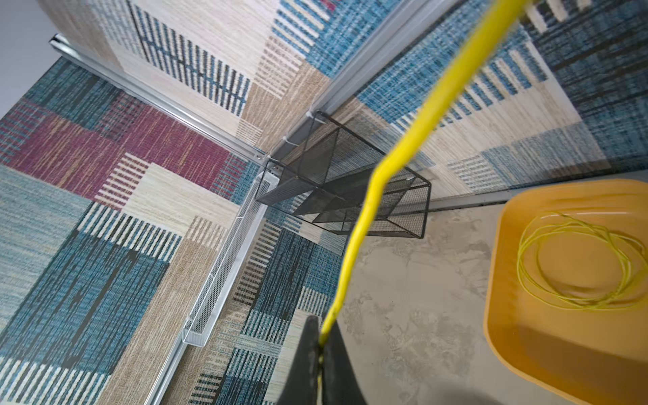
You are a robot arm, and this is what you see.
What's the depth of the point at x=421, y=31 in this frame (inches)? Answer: 9.0 inches
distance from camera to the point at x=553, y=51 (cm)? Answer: 25.4 centimeters
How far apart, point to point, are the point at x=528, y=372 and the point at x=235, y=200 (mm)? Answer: 710 millimeters
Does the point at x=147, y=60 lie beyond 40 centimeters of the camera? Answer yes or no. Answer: yes
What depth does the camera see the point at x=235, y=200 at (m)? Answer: 0.718 meters
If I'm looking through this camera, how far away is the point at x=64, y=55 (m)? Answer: 0.562 meters
